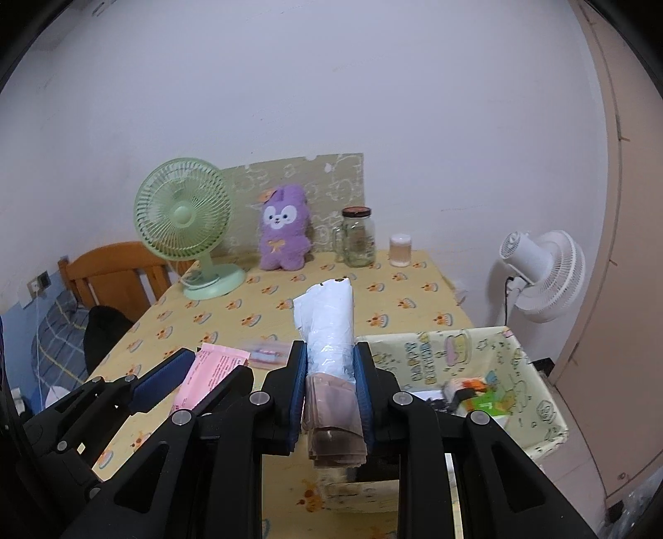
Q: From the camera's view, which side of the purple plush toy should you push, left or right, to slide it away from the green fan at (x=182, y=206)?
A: Left.
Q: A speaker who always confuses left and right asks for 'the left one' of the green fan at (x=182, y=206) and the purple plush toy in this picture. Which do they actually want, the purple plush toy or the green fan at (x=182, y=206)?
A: The purple plush toy.
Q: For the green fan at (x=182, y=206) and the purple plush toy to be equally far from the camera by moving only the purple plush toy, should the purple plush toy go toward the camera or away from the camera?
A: Toward the camera.
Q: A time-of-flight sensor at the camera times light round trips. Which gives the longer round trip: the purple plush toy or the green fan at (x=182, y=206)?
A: The purple plush toy.
